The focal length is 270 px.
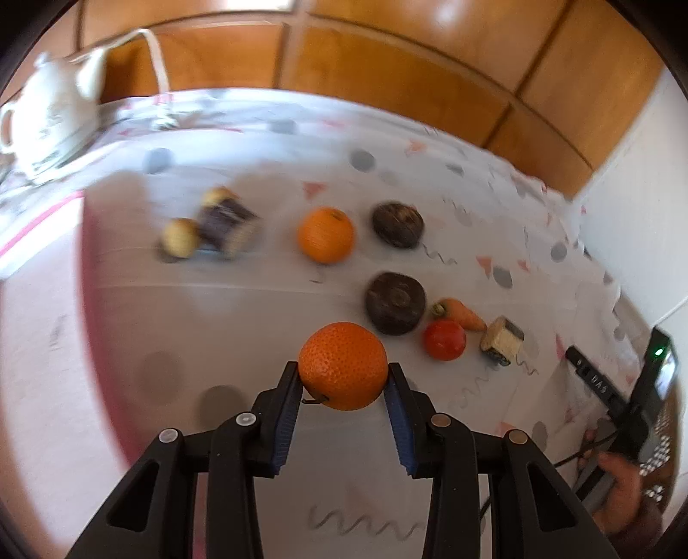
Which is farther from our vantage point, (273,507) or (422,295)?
(422,295)

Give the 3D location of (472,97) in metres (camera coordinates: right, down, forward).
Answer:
(0.219, -0.340, 0.305)

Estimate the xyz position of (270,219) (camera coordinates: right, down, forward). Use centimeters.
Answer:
(-5.6, -6.2, 19.5)

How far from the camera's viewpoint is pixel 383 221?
0.209 m

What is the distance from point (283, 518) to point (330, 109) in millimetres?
434

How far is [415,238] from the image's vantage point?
0.211 metres

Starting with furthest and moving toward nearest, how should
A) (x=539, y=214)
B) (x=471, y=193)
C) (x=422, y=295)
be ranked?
(x=539, y=214) → (x=471, y=193) → (x=422, y=295)

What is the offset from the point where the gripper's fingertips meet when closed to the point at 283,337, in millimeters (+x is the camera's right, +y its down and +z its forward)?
(-34, -13, 20)

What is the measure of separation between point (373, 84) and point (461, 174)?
0.192 m

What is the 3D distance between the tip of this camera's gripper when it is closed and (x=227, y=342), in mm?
66

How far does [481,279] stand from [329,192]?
16.9 centimetres

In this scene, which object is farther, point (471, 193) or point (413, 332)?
point (471, 193)

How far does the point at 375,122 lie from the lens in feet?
1.014

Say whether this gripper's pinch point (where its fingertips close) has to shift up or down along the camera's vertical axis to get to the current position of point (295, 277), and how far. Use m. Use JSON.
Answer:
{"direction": "up", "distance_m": 0.050}

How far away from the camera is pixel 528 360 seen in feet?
0.655

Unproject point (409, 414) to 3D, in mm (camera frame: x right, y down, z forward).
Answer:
(21, 36, 76)

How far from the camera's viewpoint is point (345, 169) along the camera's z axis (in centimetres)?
25.7

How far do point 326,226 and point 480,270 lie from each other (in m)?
0.166

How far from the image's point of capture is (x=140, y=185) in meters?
0.174

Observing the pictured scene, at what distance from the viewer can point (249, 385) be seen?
131 mm

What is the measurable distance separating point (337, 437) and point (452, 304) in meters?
0.121

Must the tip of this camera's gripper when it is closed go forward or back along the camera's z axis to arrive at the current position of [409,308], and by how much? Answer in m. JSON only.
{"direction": "forward", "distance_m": 0.033}

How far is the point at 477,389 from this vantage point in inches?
6.66

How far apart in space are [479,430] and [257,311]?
17.0cm

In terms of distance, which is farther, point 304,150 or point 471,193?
point 471,193

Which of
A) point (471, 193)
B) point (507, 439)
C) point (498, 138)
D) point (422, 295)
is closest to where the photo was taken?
point (507, 439)

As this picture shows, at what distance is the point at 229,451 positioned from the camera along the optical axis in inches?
2.26
